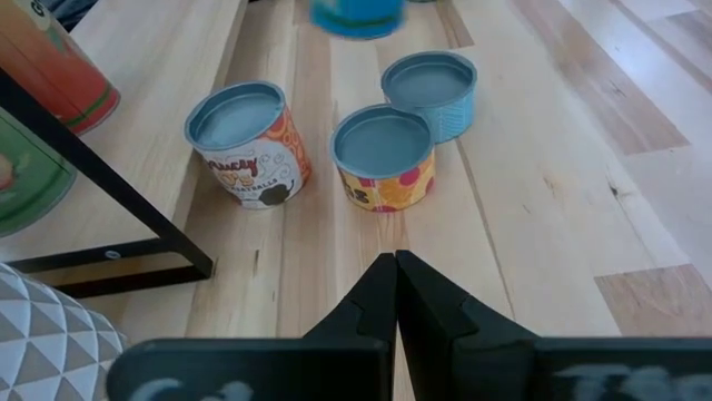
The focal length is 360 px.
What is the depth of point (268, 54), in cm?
37.7
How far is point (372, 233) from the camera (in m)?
0.220
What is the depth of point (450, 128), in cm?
24.8
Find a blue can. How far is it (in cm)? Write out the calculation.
Pixel: (428, 81)
Endpoints: (403, 59), (473, 119)
Size in pixels = √((473 − 403)² + (119 − 59)²) = 92 px
Real size ≈ 6.8 cm
Depth = focal length × real size ÷ size in pixels = 360 × 6.8 ÷ 92 = 26.6 cm
